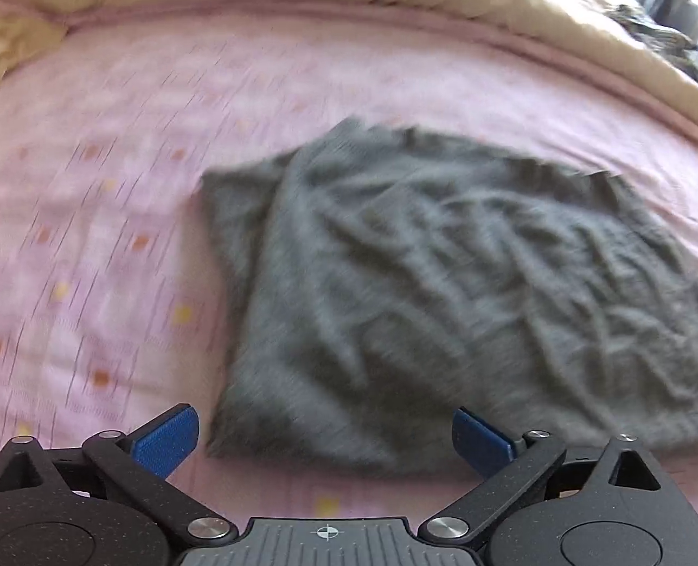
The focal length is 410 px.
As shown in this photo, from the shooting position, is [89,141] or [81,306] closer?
[81,306]

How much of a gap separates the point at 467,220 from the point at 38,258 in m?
0.280

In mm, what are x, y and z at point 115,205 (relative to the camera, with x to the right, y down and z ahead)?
(-156, -56, 237)

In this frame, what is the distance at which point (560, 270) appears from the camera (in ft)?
0.829

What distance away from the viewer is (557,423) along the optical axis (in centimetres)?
19.0

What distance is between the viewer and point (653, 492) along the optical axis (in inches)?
2.29

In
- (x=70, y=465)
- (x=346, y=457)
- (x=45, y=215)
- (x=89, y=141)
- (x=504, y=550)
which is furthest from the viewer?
(x=89, y=141)

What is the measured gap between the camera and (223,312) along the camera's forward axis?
20.6 cm

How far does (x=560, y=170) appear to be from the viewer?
1.015 ft

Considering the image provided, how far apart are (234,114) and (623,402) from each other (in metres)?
0.361

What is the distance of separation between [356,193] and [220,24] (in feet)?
1.257

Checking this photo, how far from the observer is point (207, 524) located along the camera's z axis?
0.060 metres

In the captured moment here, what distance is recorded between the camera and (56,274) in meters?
0.201

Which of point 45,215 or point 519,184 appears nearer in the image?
point 45,215

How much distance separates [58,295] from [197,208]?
0.341 ft

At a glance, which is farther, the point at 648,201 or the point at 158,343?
the point at 648,201

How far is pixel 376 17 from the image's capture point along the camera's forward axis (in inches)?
19.74

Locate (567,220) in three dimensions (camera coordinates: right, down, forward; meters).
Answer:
(0.169, -0.051, 0.281)

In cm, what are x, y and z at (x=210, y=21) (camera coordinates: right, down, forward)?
(-18.2, -36.4, 44.6)

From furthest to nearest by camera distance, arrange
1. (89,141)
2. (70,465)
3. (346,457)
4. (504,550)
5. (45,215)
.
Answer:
(89,141) > (45,215) > (346,457) > (70,465) > (504,550)

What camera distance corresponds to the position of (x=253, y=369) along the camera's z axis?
0.183 meters

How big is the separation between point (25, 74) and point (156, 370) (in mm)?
503

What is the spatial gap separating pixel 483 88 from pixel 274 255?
35.0 cm
